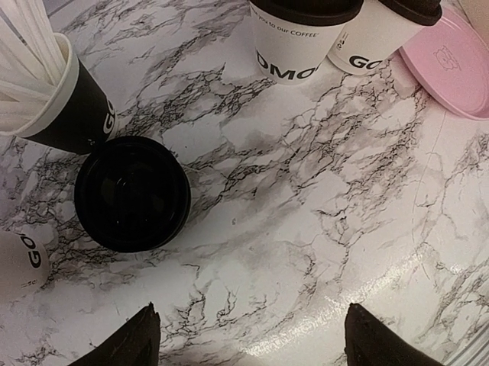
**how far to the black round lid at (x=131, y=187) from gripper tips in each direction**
left: 0.095m, up: 0.008m and forward: 0.111m

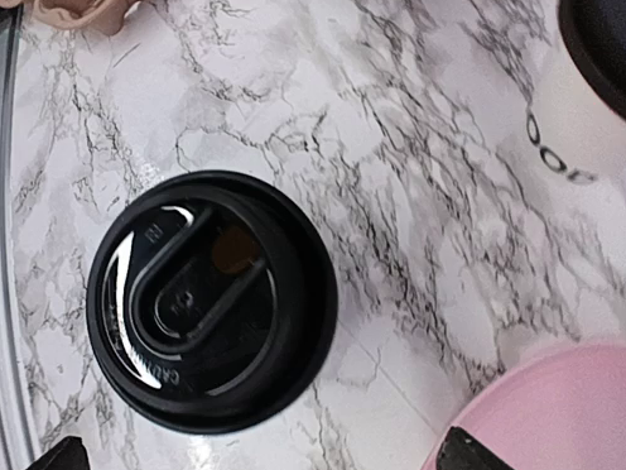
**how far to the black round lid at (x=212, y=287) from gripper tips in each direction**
left: 0.015m, up: 0.019m and forward: 0.049m

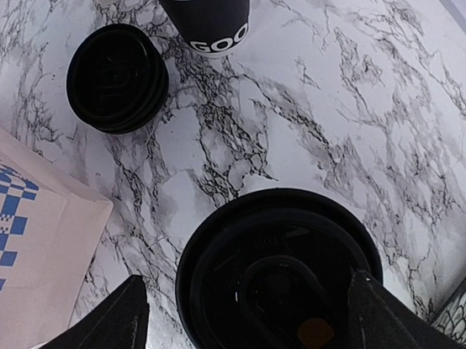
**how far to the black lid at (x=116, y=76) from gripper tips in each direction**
left: 0.112m, up: 0.041m and forward: 0.173m

